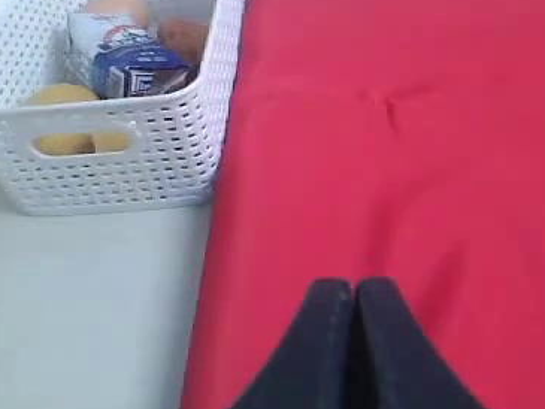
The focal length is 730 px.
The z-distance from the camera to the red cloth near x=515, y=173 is 15.7 inches.
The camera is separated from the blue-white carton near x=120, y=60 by 17.9 inches.
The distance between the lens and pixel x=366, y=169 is 16.4 inches.
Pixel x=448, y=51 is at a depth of 18.3 inches.
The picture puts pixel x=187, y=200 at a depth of 17.3 inches.
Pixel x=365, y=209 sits 15.6 inches from the camera.
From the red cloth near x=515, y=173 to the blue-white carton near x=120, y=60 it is 9.6 inches.
